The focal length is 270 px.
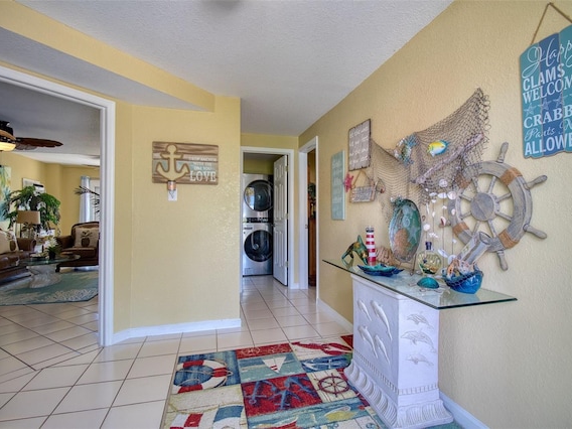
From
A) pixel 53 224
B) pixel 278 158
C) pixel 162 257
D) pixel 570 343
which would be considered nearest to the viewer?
pixel 570 343

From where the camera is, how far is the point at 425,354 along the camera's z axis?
150 cm

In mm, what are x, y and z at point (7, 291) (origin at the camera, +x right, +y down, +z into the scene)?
(-3961, 1095, 3961)

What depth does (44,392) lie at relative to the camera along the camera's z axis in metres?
1.76

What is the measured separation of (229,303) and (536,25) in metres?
2.86

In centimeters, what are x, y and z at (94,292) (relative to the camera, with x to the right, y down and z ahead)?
(-271, 110, 393)

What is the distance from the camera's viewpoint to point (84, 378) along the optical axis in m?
1.92

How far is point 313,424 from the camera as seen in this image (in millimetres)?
1481

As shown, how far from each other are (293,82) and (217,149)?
38.1 inches

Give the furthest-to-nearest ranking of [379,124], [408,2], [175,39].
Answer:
[379,124] > [175,39] > [408,2]

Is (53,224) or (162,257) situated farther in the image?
(53,224)

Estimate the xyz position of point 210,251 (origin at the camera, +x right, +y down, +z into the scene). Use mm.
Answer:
(-748, 367, 2759)

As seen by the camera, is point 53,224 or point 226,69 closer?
point 226,69

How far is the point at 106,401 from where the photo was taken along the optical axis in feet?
5.50

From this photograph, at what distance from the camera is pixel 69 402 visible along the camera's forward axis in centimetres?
167

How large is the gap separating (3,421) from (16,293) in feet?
10.6

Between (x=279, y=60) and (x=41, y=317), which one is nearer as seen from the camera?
(x=279, y=60)

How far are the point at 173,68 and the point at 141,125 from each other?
0.65 metres

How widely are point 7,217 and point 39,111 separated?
10.3 ft

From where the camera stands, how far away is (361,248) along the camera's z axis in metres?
1.97

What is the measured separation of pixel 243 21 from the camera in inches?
66.1

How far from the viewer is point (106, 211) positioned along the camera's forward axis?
7.77 ft

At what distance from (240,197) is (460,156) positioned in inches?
78.2
